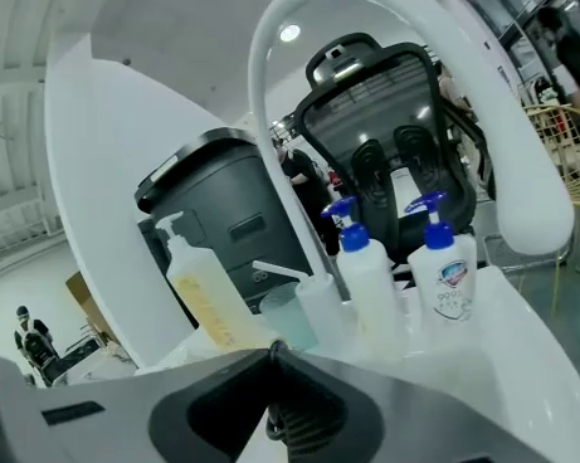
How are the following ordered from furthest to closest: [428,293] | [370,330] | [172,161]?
[172,161], [370,330], [428,293]

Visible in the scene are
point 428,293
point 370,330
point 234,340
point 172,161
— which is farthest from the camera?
point 172,161

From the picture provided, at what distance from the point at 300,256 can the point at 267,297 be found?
0.306m

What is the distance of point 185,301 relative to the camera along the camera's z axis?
31.9 centimetres

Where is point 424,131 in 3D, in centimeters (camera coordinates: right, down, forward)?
(45.5, -34.9, 55.3)

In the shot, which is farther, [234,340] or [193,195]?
[193,195]

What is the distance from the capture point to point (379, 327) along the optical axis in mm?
188

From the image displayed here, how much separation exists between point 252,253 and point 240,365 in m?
0.526

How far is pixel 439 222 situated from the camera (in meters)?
0.169

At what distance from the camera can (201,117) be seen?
263.7 centimetres

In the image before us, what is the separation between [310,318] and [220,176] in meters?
0.510

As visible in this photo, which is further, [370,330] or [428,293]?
[370,330]

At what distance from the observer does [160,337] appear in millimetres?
519

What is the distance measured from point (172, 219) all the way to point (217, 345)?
0.891 feet

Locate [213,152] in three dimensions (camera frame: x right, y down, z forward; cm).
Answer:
(-23.7, -25.3, 56.3)

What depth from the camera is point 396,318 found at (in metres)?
0.180

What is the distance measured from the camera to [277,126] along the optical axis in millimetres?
5794

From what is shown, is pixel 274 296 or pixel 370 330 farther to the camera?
pixel 274 296

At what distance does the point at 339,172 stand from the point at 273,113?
5962 millimetres

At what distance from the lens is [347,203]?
192 millimetres

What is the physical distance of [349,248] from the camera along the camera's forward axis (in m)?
0.201

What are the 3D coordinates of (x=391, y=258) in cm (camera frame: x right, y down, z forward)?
(39.2, 9.6, 68.4)

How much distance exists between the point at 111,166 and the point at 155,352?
2.408 ft
